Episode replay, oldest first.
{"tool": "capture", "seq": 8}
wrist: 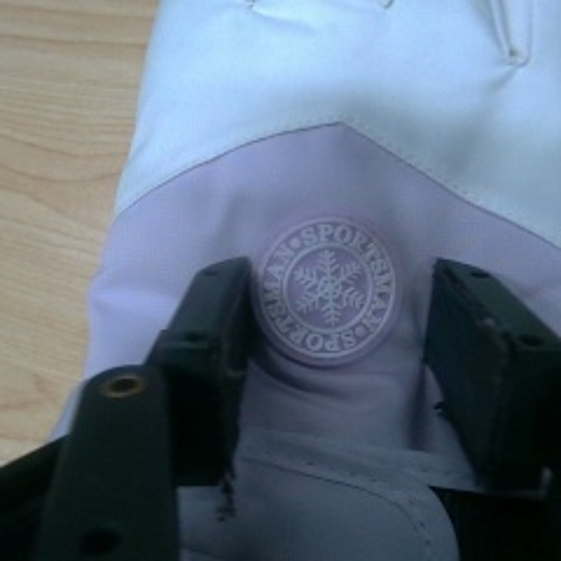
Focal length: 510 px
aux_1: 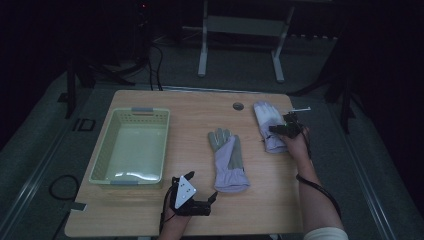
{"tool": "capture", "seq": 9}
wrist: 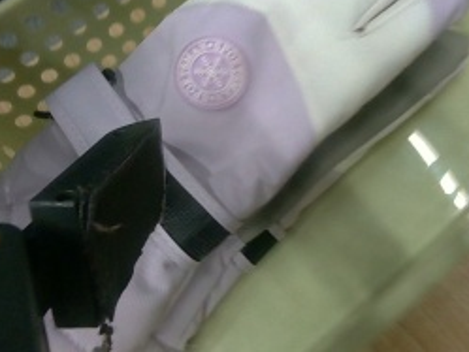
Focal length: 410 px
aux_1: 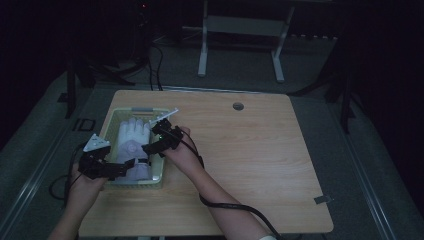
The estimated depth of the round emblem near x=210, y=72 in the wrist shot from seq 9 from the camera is 164 millimetres.
